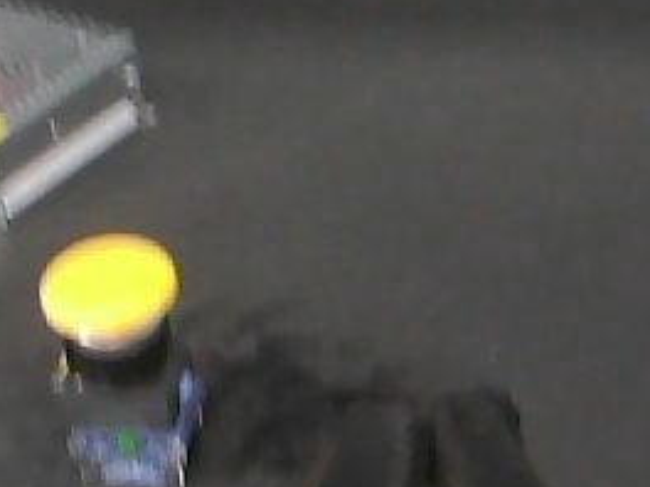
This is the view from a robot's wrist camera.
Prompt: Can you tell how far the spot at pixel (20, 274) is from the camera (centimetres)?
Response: 48.5

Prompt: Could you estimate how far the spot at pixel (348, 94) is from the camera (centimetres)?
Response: 57.9

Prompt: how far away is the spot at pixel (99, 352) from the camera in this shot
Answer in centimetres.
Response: 36.3

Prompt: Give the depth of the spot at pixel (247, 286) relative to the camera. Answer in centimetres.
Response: 47.1

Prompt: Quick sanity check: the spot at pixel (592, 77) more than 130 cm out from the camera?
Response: No.

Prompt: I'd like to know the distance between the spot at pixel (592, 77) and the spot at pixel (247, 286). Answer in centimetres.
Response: 21.6

